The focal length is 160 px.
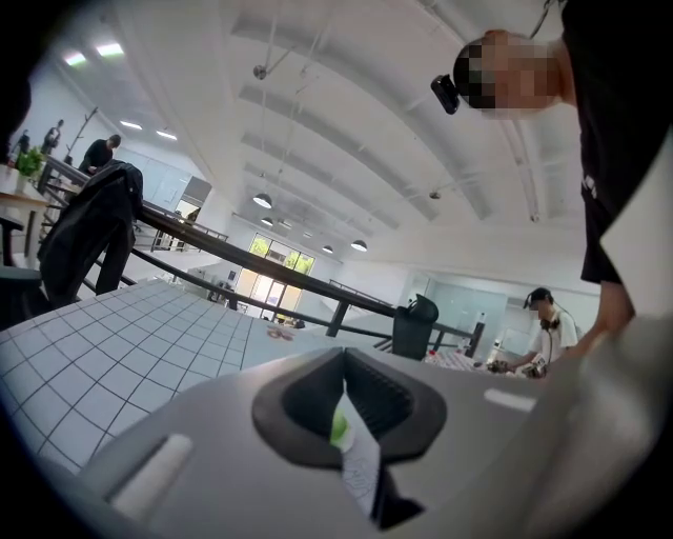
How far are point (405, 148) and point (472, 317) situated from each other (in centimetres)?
471.4

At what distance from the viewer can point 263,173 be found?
4.163 meters

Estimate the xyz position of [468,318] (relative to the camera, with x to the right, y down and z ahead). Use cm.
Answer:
(381.4, 143.8, 385.3)

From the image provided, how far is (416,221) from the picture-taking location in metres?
4.359

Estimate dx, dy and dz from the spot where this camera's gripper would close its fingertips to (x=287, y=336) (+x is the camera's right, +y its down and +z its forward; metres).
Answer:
(-0.235, 0.236, 0.534)

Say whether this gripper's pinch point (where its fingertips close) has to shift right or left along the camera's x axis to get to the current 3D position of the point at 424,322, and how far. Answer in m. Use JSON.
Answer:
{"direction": "right", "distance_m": 0.628}

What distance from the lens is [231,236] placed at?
5372mm

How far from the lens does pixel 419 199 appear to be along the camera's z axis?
3593mm

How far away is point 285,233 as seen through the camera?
614.7 centimetres

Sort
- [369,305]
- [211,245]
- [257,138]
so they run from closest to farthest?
[211,245], [369,305], [257,138]

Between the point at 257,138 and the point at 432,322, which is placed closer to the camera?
the point at 432,322

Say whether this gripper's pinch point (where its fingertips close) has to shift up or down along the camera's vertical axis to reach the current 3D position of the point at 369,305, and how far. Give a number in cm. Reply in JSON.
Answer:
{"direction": "down", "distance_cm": 19.2}

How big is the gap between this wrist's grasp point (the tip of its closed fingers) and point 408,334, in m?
1.053

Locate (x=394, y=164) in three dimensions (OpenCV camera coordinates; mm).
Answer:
(1159, -2220, 2894)

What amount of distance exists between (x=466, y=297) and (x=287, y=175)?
6.555 m

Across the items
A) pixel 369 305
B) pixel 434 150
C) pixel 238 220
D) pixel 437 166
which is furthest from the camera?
pixel 238 220

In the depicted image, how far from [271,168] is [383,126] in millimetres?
3402

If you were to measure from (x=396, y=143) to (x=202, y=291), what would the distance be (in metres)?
6.337

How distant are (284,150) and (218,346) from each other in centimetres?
460.9

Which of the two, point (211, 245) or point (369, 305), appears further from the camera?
point (369, 305)

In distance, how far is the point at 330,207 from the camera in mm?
5207

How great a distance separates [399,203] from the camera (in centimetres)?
393.7

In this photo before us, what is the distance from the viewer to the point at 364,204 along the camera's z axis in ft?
14.969

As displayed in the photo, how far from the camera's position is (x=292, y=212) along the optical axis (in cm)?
581.9

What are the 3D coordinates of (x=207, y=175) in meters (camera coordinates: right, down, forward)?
(-3.395, -2.440, 3.024)

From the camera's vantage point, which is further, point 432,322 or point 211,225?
point 211,225

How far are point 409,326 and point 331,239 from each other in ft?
19.660
